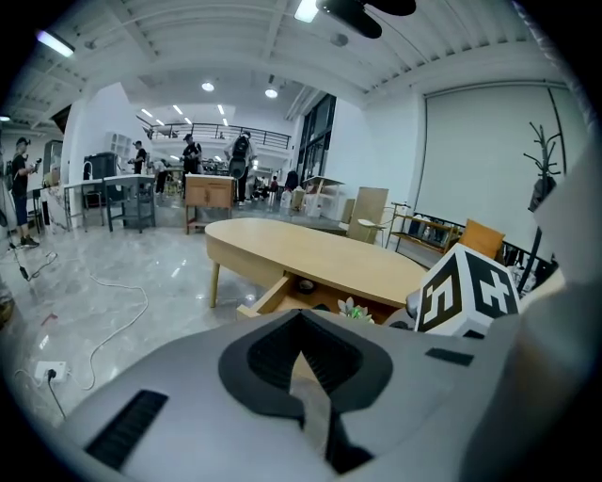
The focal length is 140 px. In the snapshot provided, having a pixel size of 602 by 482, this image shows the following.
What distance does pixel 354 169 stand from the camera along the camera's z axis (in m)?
2.54

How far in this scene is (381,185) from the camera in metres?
1.96

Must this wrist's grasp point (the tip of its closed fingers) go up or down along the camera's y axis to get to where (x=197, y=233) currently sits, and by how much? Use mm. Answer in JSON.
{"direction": "up", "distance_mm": 132}

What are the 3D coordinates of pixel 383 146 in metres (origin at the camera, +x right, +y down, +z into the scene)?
(1.342, -1.496, 1.849)

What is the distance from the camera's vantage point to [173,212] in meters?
1.74

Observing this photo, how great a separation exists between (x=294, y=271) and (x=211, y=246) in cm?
39.0

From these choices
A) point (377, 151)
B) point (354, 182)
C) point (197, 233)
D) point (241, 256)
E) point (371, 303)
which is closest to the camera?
point (371, 303)

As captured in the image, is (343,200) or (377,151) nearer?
(377,151)

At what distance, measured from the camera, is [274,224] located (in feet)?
2.68

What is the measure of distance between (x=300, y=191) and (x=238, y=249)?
3376mm

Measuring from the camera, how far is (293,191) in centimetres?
364.6

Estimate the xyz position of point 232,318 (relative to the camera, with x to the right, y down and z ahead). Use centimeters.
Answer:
(-34.2, 40.7, 64.1)

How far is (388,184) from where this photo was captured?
6.054 ft

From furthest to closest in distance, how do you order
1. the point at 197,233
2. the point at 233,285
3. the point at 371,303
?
the point at 197,233 > the point at 233,285 > the point at 371,303

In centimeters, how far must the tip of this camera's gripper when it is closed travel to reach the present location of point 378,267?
42.3

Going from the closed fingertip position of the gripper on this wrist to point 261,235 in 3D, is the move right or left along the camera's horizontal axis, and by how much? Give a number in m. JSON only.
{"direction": "left", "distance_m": 0.166}

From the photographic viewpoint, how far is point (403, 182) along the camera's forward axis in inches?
63.18

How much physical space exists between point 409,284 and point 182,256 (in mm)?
1603

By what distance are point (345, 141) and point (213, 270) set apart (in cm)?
347.1

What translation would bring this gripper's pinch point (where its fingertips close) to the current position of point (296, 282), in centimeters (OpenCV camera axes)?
(-1.6, 7.9, 31.7)

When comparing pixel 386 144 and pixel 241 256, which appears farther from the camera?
pixel 386 144

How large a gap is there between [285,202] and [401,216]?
2923 millimetres

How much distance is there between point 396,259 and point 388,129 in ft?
7.76

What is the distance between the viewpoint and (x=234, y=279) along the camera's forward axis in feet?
3.17

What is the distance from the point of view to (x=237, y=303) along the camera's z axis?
0.75 metres

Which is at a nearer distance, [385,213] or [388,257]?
[388,257]

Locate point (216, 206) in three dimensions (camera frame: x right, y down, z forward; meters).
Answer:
(-1.030, -0.414, 1.614)
